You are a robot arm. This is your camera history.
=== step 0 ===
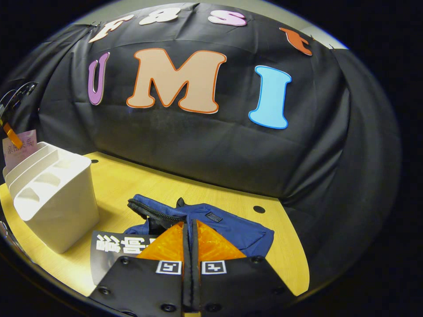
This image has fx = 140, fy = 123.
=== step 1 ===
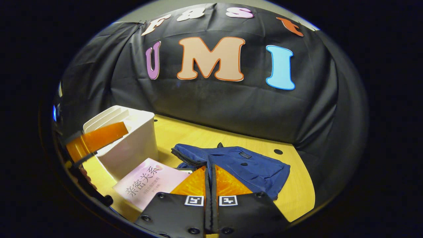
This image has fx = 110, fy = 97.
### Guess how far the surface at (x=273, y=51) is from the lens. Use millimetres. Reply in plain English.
I'd estimate 368 millimeters.

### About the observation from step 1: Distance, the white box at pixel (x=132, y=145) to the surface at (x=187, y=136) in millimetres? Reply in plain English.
Best guess: 377 millimeters.

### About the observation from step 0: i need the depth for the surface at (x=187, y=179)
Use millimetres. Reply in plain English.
710 millimeters.

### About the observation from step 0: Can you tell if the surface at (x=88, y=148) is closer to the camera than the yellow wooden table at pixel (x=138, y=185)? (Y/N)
N

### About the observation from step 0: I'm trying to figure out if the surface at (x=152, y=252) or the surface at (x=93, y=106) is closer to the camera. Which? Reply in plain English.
The surface at (x=152, y=252) is closest.

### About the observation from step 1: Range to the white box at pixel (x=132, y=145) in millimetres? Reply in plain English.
I'd say 228 millimeters.

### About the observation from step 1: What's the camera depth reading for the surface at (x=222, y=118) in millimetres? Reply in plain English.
Somewhere near 681 millimeters.

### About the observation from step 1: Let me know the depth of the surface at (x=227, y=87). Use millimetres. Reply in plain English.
Roughly 578 millimeters from the viewpoint.

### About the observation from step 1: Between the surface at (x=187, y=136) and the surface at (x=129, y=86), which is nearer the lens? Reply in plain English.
The surface at (x=187, y=136) is in front.

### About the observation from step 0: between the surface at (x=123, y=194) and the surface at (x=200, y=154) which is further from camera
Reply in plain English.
That would be the surface at (x=200, y=154).

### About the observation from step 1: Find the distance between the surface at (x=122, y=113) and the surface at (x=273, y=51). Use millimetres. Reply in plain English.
About 834 millimeters apart.

